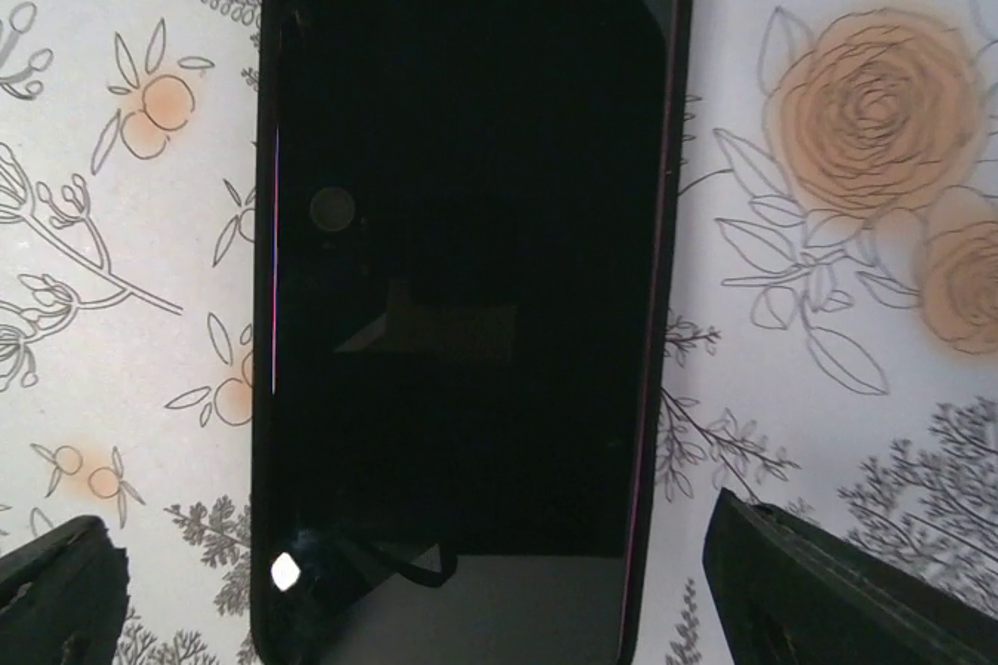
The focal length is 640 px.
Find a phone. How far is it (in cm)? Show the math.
Pixel: (474, 79)
Endpoints: (256, 311), (663, 318)
Size in pixels = √((663 − 256)² + (318 − 311)²) = 407 px
Actual size ≈ 8.0 cm
Distance from the camera = focal length × actual size ÷ size in pixels = 640 × 8.0 ÷ 407 = 12.6 cm
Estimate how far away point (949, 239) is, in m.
0.125
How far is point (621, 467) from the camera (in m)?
0.128
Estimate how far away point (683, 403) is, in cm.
13.0
